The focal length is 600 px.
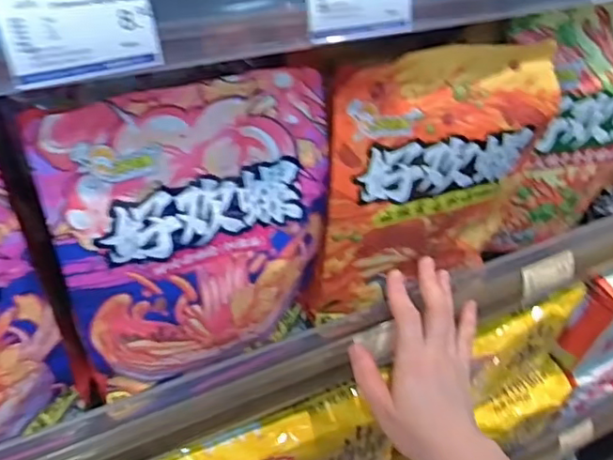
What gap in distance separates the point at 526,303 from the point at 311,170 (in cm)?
33.9

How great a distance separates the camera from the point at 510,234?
58.9cm

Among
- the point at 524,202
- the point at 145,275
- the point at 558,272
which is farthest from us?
the point at 558,272

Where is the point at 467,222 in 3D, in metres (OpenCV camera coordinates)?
(0.133, -0.007, 0.483)

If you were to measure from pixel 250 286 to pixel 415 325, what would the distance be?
0.472 ft

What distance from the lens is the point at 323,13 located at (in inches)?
12.82

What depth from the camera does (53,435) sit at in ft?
1.485

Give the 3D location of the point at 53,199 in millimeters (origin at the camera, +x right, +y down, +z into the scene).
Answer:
(-139, -17, 337)

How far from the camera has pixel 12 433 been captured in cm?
42.4

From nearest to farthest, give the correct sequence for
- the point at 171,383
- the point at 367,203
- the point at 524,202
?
the point at 367,203 → the point at 171,383 → the point at 524,202

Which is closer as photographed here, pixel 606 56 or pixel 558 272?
pixel 606 56

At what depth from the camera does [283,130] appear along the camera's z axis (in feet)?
1.293

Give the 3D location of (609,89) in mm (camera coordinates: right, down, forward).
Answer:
(260, -120, 496)

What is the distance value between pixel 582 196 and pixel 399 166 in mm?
254

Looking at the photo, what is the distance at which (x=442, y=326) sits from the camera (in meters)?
0.486

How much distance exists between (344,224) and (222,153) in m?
0.108

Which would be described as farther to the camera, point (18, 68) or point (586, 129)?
point (586, 129)

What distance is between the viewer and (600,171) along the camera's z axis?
21.86 inches

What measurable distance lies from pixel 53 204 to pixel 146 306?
0.324 ft

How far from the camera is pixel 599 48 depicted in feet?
1.592

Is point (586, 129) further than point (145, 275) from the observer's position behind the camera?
Yes

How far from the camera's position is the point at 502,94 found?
42.4cm

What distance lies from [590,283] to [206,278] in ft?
1.603
